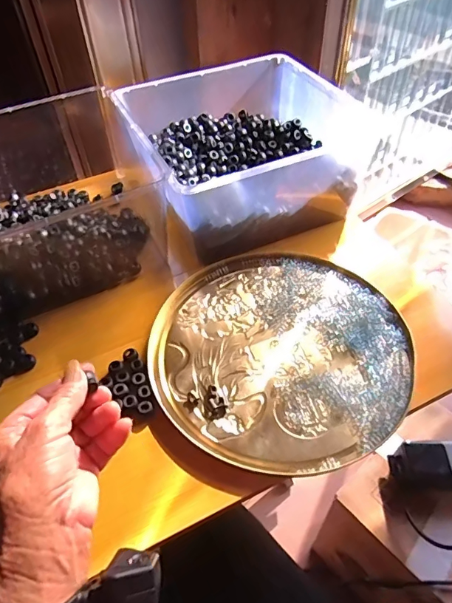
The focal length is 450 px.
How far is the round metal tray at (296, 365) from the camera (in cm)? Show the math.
Opposite edges: (147, 365), (415, 365)
Physical size ≈ 31.1 cm
Size in pixels = 415 - 147 = 268 px
Depth = focal length · physical size / size in pixels = 450 · 31.1 / 268 = 52.2 cm
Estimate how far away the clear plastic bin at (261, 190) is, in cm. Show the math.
Opposite edges: (152, 172), (360, 103)
Physical size ≈ 33.0 cm
Size in pixels = √((360 - 152)² + (172 - 103)²) = 219 px
Depth = focal length · physical size / size in pixels = 450 · 33.0 / 219 = 67.8 cm
